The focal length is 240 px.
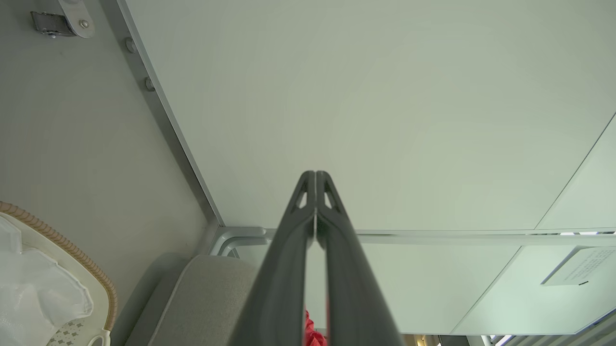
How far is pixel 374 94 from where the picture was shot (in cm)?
54.9

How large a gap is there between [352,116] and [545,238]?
2.635ft

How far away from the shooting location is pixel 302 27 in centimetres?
48.2

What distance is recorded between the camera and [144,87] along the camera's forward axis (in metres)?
0.63

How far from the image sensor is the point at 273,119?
616mm

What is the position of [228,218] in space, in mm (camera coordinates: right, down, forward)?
(-300, 206, 875)

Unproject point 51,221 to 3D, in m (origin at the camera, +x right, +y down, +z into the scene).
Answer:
(-0.476, 0.108, 0.405)

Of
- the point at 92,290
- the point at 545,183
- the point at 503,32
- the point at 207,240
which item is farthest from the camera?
the point at 207,240

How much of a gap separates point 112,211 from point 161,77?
346 millimetres

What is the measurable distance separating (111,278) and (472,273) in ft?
3.92

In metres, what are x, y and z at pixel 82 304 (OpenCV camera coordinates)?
(-0.372, 0.233, 0.357)

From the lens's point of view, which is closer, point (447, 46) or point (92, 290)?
point (92, 290)

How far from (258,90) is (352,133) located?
26.4cm

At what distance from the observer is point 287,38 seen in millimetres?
498

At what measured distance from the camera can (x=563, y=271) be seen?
0.85 m

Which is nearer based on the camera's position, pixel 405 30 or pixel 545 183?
pixel 405 30

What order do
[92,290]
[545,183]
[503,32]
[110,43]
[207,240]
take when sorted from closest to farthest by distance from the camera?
1. [92,290]
2. [503,32]
3. [110,43]
4. [545,183]
5. [207,240]

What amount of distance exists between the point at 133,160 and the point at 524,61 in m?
0.94

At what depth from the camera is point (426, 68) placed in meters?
0.50

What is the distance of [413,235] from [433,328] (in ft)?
2.74

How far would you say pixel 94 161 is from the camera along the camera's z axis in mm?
492

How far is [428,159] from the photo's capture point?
63.6cm

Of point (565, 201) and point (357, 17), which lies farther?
point (565, 201)
